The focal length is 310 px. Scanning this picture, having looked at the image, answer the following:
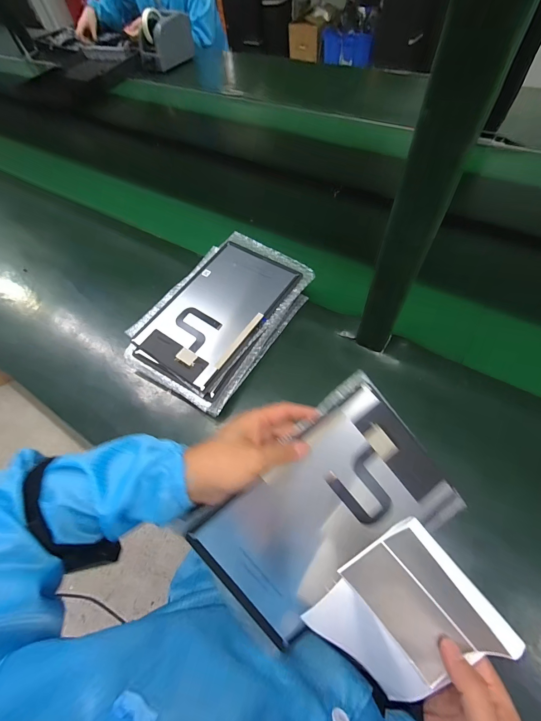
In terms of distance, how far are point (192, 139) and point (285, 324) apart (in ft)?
4.714

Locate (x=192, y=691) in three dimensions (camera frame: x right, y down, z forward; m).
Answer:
(-0.062, 0.263, 0.250)

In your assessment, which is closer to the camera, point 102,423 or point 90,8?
point 102,423

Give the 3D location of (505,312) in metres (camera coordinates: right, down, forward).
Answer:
(0.388, -0.079, 0.519)

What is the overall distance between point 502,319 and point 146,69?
57.88 inches

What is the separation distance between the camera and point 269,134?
152.6cm

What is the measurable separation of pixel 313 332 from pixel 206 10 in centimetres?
161.4

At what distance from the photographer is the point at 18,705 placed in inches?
6.80

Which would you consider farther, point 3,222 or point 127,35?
point 127,35

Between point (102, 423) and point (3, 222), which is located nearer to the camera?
point (102, 423)

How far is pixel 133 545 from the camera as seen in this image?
1019 mm

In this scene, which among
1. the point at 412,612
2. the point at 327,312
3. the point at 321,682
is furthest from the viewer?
the point at 327,312

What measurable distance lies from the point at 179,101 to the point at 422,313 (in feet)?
4.063

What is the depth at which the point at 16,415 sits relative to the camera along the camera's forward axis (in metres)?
1.381

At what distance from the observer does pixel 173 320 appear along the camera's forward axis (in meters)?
0.516

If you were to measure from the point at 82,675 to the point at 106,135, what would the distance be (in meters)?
1.634

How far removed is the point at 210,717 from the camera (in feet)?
0.798

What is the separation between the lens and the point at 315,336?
0.536 m

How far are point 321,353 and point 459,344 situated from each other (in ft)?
0.872

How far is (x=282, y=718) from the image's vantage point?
29.4 centimetres

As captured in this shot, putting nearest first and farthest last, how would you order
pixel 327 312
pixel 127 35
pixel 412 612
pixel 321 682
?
pixel 412 612 → pixel 321 682 → pixel 327 312 → pixel 127 35

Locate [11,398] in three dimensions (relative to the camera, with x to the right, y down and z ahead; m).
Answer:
(-1.131, 0.167, 1.375)

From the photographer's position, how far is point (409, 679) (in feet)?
0.908
